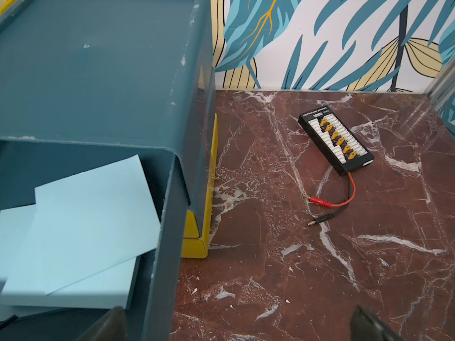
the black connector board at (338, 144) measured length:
14 cm.
